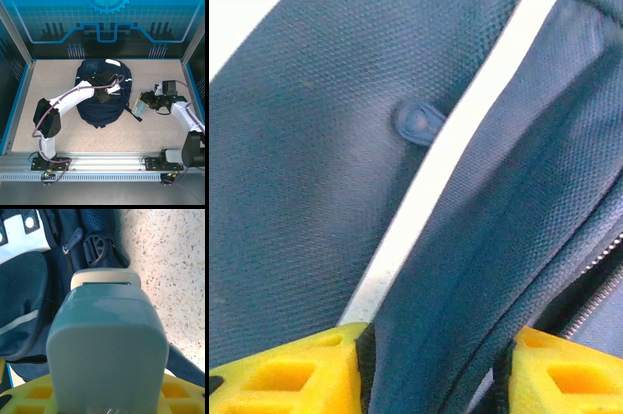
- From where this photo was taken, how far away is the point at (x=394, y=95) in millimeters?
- about 114 mm
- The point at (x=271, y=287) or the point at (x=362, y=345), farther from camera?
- the point at (x=271, y=287)
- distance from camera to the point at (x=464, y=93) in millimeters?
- about 110 mm
